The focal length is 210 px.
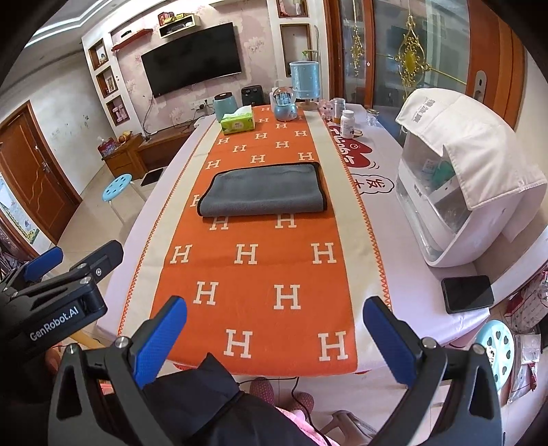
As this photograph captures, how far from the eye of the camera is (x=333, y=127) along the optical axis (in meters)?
0.738

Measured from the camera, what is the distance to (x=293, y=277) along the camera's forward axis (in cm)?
36.5

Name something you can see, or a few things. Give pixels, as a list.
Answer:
- cloth cover (495,154)
- black phone (468,293)

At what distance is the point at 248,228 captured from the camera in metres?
0.448

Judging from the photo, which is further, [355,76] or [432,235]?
[355,76]

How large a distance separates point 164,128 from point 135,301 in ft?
8.611

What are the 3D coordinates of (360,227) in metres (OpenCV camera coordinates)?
(0.180, -0.018, 0.416)

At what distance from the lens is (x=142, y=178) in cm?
218.1

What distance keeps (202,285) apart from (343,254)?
274 mm

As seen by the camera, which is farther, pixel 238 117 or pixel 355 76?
pixel 355 76

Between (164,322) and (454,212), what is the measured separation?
40.3cm

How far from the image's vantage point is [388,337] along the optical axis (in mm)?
82

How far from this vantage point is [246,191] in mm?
510

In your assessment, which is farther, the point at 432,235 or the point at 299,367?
the point at 432,235

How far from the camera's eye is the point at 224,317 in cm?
33.1

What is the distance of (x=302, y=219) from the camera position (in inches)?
17.58

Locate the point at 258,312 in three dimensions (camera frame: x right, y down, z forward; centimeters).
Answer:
(-2.7, 12.6, 33.2)

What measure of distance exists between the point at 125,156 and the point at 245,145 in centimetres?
218.1
